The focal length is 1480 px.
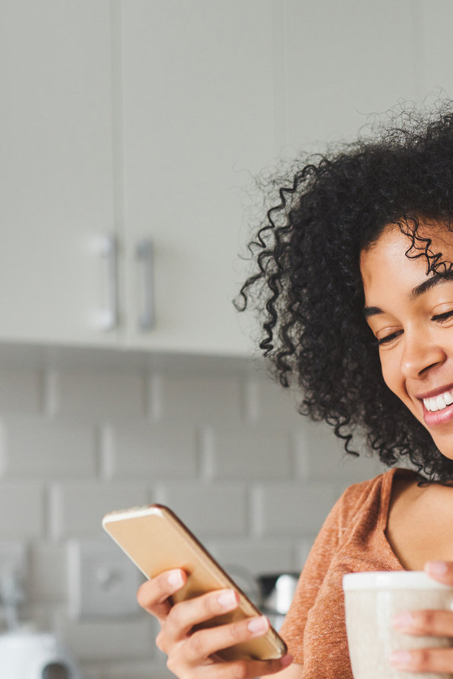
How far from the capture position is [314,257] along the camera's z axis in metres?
1.24

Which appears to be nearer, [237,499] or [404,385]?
[404,385]

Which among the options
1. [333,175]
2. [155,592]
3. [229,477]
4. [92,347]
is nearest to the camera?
[155,592]

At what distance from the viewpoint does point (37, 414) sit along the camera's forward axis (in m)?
2.38

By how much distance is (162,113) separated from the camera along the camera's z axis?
2203mm

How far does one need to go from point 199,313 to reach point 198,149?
24cm

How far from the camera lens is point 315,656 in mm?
1053

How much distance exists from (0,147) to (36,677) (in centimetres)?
76

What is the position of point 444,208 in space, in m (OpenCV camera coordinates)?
(0.16, -0.09, 1.08)

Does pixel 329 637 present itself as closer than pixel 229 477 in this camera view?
Yes

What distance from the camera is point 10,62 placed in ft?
6.80

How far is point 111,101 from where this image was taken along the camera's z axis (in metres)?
2.16

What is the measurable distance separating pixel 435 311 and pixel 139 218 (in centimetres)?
115

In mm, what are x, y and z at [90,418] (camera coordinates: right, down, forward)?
(-223, 131, 2440)

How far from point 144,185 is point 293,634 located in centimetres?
116

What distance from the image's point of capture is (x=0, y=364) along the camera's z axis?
2325mm

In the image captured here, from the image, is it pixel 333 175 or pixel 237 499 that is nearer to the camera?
pixel 333 175

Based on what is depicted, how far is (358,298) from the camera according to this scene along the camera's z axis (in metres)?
1.24

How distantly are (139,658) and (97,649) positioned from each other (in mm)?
88

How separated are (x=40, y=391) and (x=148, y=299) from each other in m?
0.34

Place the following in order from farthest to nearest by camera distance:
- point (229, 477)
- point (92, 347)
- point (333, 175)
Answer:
point (229, 477) → point (92, 347) → point (333, 175)

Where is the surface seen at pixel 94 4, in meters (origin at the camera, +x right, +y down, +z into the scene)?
(-0.19, -0.47, 2.16)

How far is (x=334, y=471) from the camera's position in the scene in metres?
2.72
